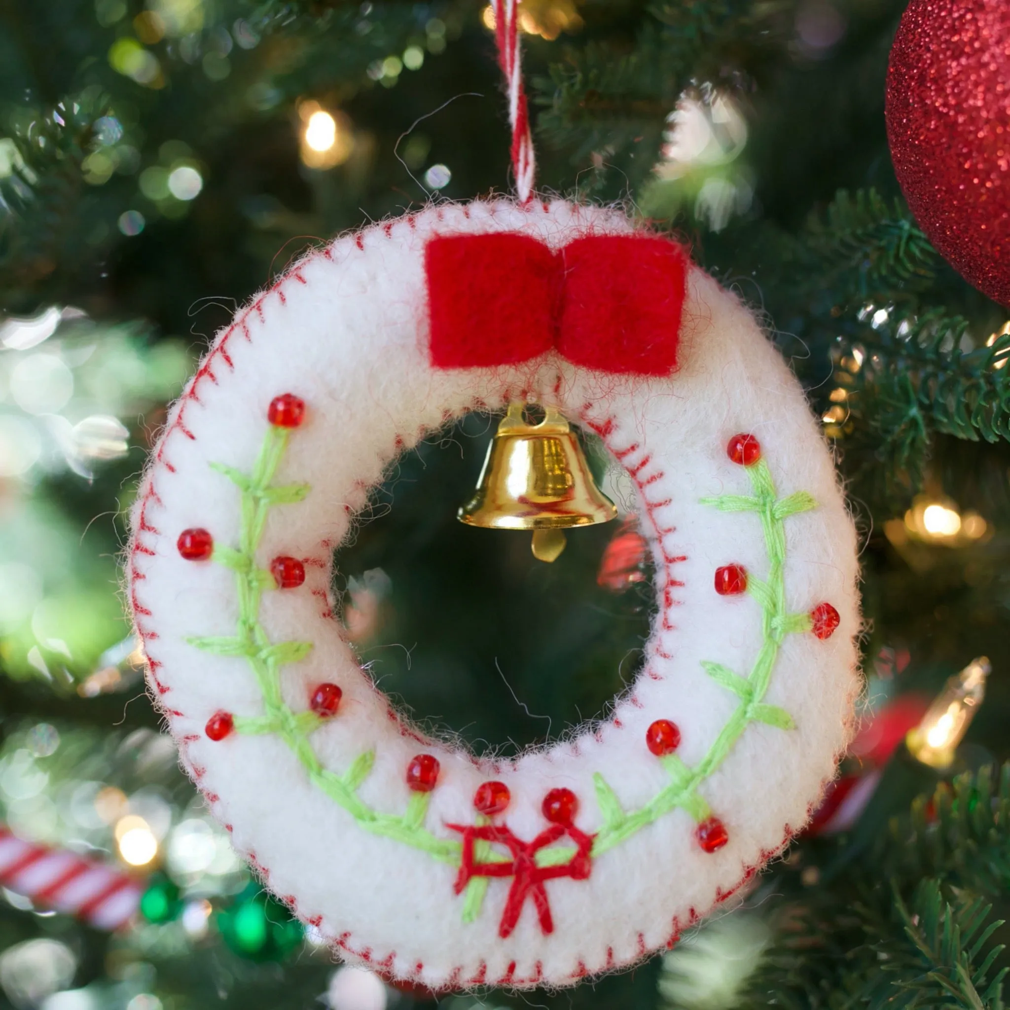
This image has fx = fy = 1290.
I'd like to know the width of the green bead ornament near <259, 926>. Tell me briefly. 0.5 in or so.
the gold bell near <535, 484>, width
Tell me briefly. Just about 0.8 in.
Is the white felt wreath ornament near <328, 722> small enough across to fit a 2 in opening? no
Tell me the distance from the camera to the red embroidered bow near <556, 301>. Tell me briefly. Roughly 6.4 in from the viewpoint.
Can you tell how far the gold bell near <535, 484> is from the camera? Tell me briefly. About 6.9 in.
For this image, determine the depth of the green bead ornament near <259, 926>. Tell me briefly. 8.0 in from the camera.
